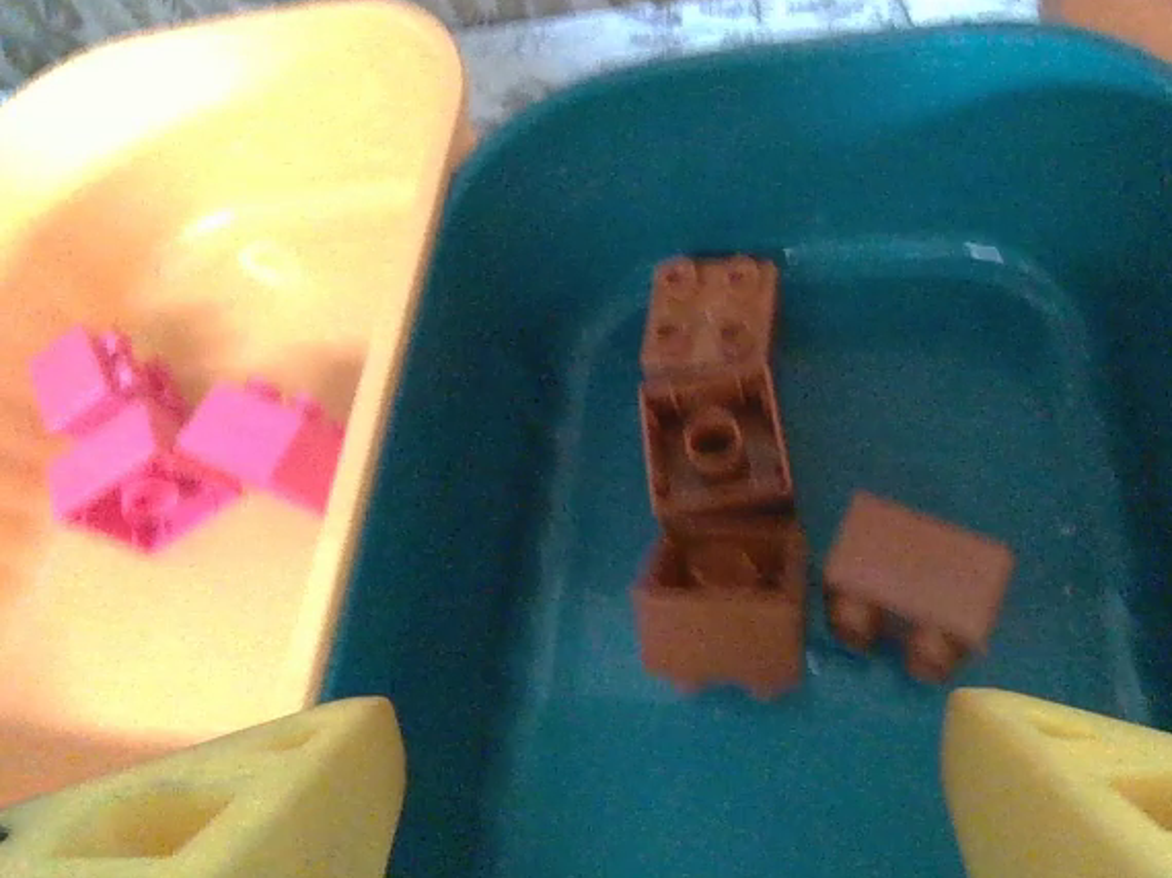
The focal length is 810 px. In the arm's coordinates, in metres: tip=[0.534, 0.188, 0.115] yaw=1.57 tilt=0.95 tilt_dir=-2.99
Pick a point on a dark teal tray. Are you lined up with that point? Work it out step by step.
Dark teal tray: pixel (1152, 348)
Going straight down, the gripper lands at: (762, 792)
Gap right in the image ≈ 0.093 m
Gap up in the image ≈ 0.081 m
Image right, in the arm's axes = (cos(yaw), sin(yaw)) = (cos(1.57), sin(1.57)) = (0.001, 1.000)
Image up, in the arm's axes = (-sin(yaw), cos(yaw)) = (-1.000, 0.001)
Move = gap right × image right + gap up × image up = 0.093 × (0.001, 1.000) + 0.081 × (-1.000, 0.001) = (-0.081, 0.093) m
Goal = tip + move = (0.534, 0.188) + (-0.081, 0.093) = (0.453, 0.281) m
Distance to move = √((-0.081)² + 0.093²) = 0.123 m
Lined up (within 0.02 m)? 0.123 ≥ 0.02, so no
